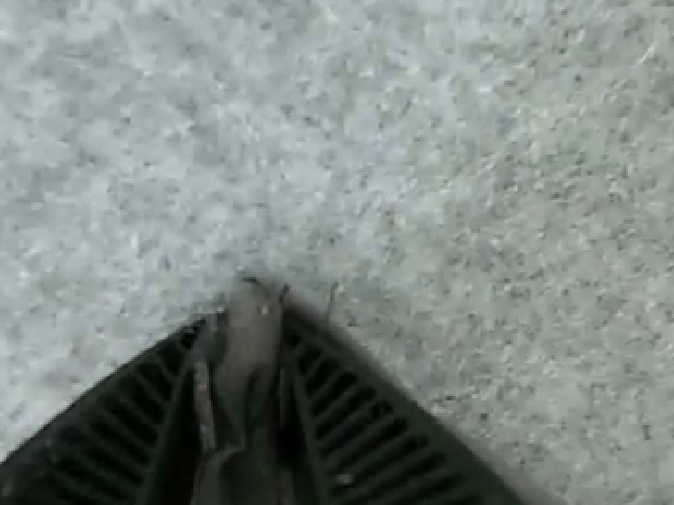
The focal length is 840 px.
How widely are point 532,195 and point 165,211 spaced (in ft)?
0.180

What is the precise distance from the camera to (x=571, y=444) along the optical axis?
144mm

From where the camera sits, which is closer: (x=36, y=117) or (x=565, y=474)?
(x=36, y=117)

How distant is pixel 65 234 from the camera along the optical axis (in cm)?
11.4

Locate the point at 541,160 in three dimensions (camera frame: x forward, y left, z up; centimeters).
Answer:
(12.8, -3.1, 1.4)

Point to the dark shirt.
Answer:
[247, 418]

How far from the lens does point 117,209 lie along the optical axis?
0.377 ft

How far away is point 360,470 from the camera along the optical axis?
0.096m

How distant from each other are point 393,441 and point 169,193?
4.5cm

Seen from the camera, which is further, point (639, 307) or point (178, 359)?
point (639, 307)

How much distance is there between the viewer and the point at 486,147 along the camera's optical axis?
12.5 centimetres

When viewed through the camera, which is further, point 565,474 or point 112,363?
point 565,474

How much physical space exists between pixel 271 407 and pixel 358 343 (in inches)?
0.69

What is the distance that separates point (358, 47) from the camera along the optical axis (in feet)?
0.381

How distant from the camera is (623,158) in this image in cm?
13.1

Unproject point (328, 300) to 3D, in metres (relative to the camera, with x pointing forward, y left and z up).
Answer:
(0.126, 0.001, -0.007)

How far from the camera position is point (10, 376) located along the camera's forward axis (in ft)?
0.389
